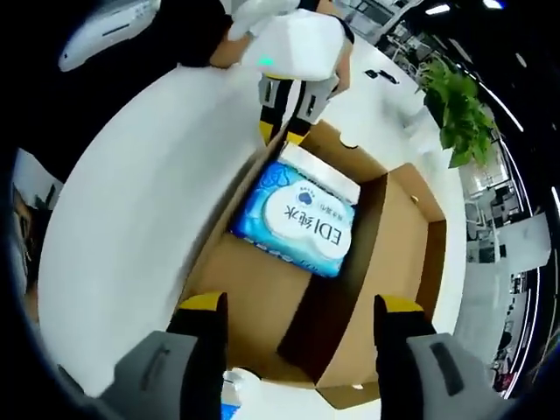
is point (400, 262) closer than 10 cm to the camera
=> No.
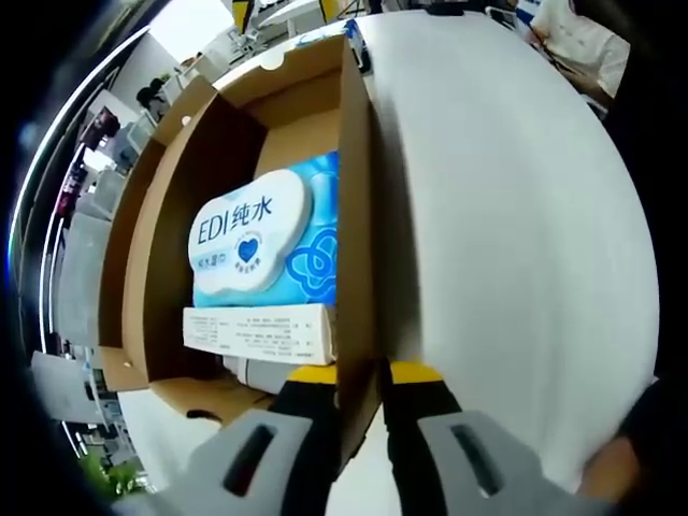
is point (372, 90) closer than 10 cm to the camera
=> No.
